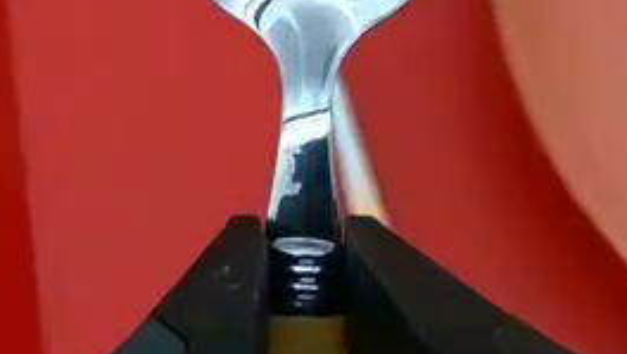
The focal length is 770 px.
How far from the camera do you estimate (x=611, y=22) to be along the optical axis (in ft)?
0.796

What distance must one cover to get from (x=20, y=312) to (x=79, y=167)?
4.9cm

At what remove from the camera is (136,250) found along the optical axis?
0.235m

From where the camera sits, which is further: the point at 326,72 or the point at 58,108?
the point at 58,108

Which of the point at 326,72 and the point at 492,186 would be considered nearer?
the point at 326,72

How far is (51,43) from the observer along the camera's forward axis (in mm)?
255

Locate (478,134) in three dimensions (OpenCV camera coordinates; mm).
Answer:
(49, -13, 240)

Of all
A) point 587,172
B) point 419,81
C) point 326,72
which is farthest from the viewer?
point 419,81

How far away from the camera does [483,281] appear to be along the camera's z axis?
0.748 feet

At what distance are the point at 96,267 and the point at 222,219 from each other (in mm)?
42

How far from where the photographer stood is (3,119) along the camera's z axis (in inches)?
9.65

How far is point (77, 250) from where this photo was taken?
0.235 m

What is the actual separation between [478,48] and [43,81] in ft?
0.470

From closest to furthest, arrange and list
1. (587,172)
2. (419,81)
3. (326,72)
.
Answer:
(326,72)
(587,172)
(419,81)

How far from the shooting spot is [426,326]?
0.075 m

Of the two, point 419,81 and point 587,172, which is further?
point 419,81

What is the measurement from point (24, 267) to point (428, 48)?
14.4 centimetres

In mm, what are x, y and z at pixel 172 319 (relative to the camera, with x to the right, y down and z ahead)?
(-14, 14, 74)

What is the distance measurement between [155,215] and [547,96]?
0.122 metres

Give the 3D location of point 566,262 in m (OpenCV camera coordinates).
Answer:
(0.071, 0.024, 0.228)

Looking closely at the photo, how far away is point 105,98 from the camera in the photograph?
25.0 cm

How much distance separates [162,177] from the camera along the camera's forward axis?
242 mm

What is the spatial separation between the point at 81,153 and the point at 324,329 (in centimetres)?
16.3
